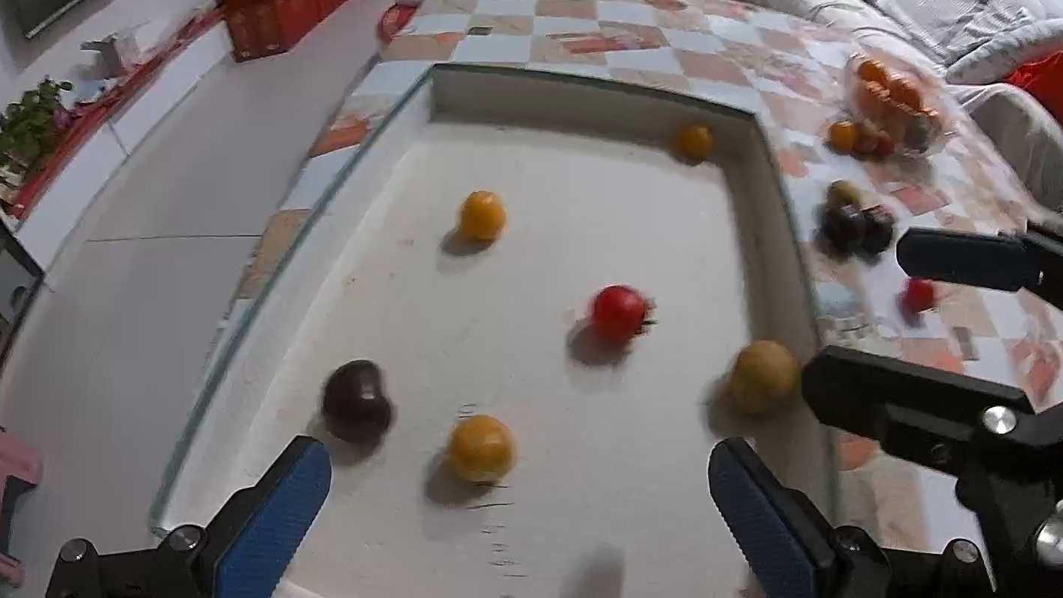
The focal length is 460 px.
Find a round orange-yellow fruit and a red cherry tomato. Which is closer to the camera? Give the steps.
Round orange-yellow fruit: at (479, 449), depth ≈ 13.4 cm
Red cherry tomato: at (620, 311), depth ≈ 16.5 cm
Compare the depths: 13.4 < 16.5
Answer: round orange-yellow fruit
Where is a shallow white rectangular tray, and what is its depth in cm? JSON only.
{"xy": [604, 547], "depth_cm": 13.3}
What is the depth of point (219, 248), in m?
1.00
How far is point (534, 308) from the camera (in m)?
0.19
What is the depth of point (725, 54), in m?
0.37
